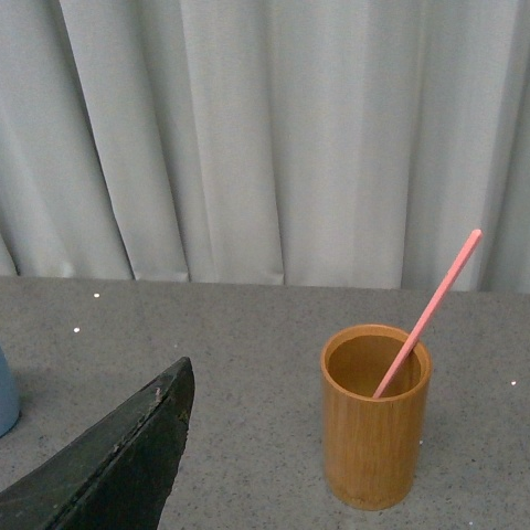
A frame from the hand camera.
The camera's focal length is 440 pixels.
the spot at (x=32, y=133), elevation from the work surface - 8.5 inches
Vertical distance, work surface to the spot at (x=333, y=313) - 0.0 inches
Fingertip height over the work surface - 11.0 inches
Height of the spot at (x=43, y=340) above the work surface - 0.0 inches
